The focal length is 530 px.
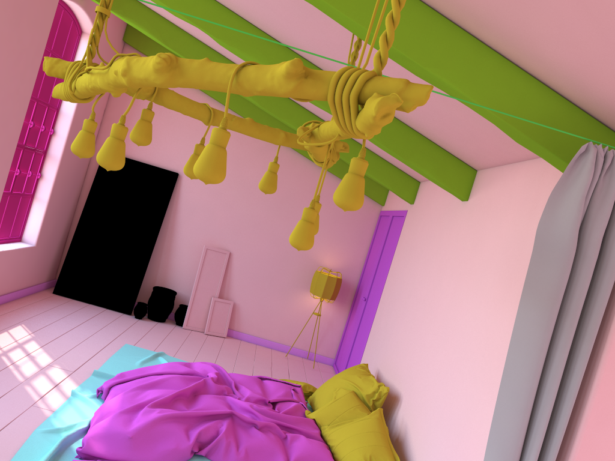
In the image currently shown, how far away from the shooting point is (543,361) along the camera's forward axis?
8.06ft

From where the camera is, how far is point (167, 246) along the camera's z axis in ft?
26.9

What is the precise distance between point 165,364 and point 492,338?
307 centimetres

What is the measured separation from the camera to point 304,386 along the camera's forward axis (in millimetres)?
5733

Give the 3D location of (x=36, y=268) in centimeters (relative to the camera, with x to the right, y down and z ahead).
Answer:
(-371, 43, 731)

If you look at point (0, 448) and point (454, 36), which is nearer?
point (454, 36)

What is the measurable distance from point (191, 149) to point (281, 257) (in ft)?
7.09

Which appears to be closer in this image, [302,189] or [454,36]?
[454,36]

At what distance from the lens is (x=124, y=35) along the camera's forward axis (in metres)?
7.89

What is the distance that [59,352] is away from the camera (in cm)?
558

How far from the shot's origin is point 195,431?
3855 mm

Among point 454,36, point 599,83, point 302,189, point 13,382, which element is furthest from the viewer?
point 302,189

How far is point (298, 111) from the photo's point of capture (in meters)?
6.38

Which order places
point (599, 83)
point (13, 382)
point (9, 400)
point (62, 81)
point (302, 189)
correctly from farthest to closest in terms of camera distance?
point (302, 189) → point (62, 81) → point (13, 382) → point (9, 400) → point (599, 83)

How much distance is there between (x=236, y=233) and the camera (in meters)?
8.26

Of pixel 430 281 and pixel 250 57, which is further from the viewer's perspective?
pixel 430 281

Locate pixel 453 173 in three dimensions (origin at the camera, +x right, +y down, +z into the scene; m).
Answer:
(1.28, -0.56, 4.68)

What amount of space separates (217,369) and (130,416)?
132 centimetres

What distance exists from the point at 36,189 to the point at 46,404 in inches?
143

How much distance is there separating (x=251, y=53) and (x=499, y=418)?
3431 millimetres

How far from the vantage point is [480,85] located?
2.64 metres

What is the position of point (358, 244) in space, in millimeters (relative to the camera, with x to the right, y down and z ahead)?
(800, 125, 8391)

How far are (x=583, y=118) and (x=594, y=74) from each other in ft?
1.22
